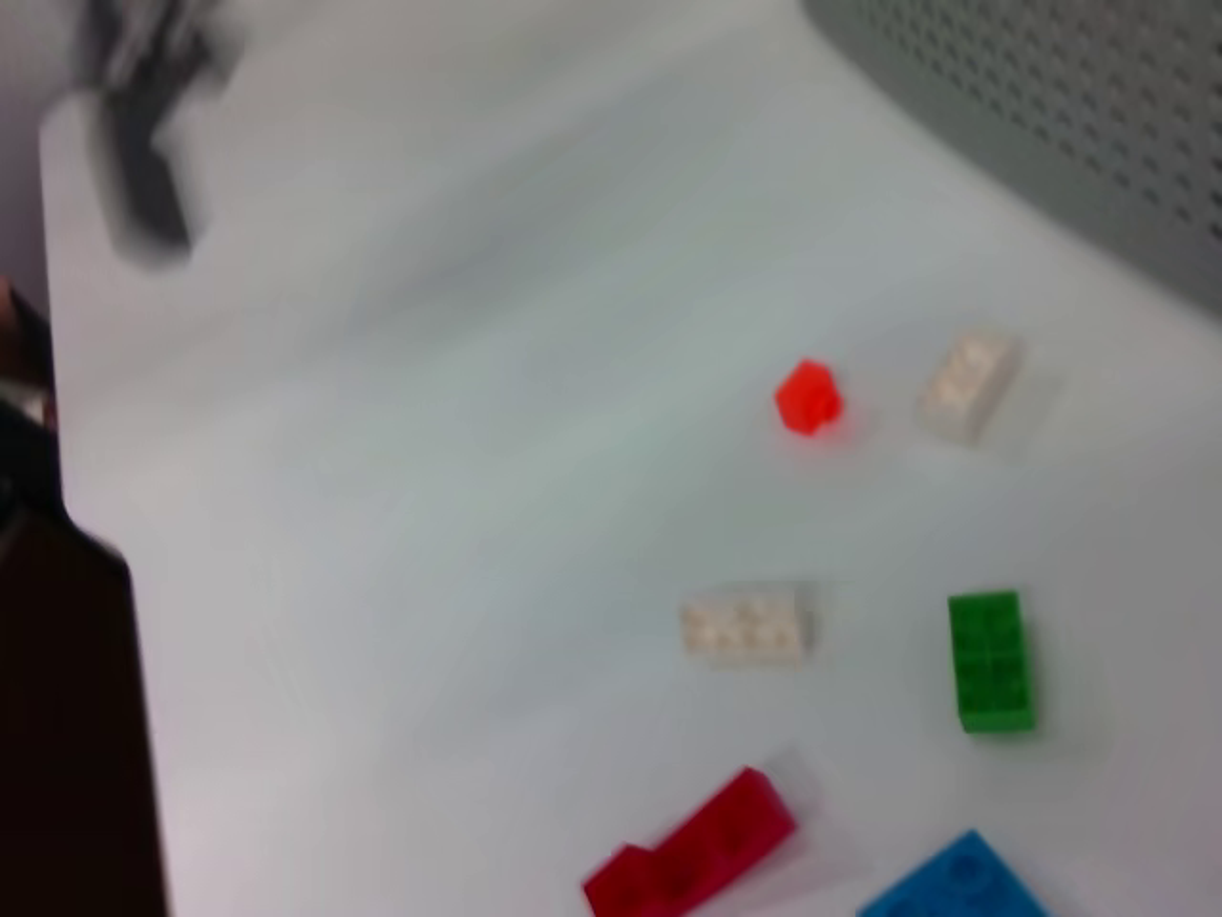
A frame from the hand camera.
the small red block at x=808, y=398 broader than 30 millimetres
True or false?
false
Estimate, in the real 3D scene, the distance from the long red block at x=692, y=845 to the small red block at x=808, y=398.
Approximately 131 millimetres.
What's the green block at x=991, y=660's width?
Around 16 millimetres, I'd say.
